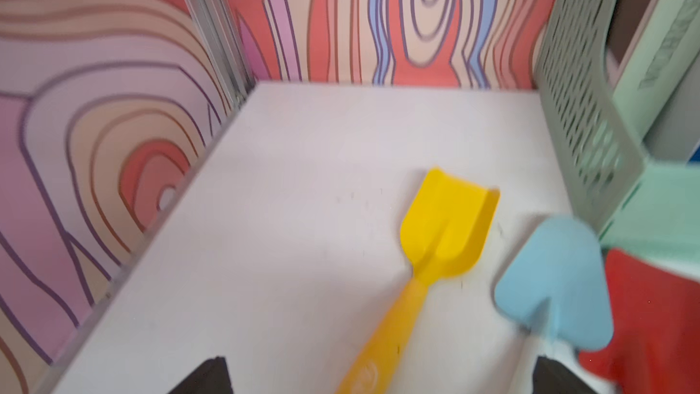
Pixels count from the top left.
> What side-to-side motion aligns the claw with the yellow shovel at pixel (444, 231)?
right 5.6 centimeters
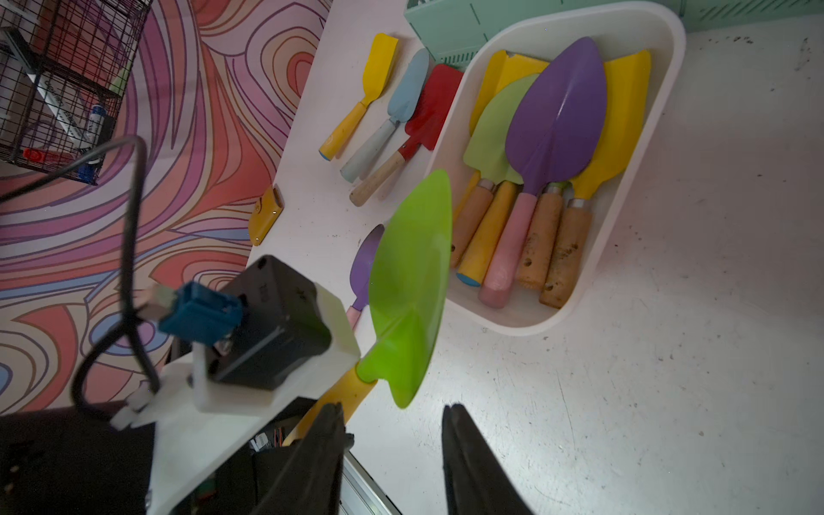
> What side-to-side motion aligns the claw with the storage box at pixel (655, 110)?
right 16.6 centimeters
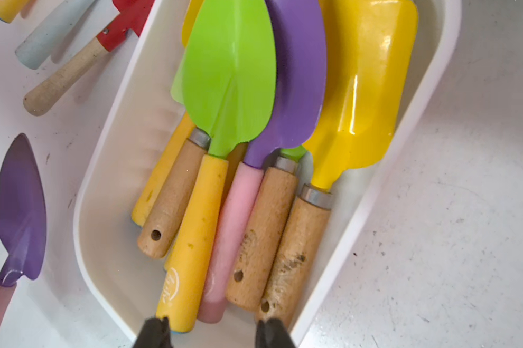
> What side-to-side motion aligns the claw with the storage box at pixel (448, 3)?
right 9.4 centimeters
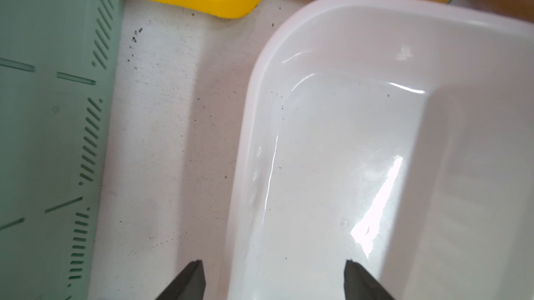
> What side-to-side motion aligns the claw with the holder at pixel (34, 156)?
left 13.6 centimeters
